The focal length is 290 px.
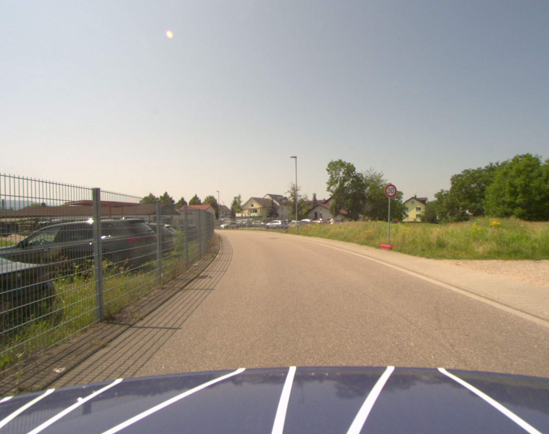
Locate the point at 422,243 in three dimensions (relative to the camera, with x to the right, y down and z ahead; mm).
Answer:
(6091, 1073, 11484)

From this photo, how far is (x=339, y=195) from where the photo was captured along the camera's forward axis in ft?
231

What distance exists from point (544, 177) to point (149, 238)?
58269 millimetres

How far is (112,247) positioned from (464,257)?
1014 cm

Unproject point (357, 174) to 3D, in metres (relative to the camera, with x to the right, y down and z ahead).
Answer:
(20.69, -10.39, 70.24)

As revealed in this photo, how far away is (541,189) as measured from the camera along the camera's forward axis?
4002 cm

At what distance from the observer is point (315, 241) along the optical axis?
65.8ft

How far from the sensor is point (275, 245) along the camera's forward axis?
18.4 meters

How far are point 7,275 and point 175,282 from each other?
519 cm

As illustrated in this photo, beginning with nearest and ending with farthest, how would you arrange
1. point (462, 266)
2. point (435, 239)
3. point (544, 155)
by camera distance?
point (462, 266) < point (435, 239) < point (544, 155)

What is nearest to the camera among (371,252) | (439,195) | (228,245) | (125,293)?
(125,293)

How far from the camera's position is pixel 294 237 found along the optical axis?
991 inches

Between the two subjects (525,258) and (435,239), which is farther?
(435,239)

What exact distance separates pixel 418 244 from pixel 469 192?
176ft

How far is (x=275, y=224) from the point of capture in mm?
38283

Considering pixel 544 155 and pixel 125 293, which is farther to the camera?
pixel 544 155

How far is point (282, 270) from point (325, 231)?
13.6 meters

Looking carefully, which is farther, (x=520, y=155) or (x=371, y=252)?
(x=520, y=155)

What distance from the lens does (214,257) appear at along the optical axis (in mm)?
13093

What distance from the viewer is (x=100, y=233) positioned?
4795 millimetres

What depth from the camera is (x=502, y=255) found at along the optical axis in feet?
29.0

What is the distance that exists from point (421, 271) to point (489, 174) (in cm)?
5547

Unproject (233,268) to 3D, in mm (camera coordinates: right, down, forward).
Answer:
(-1454, 1873, 10484)
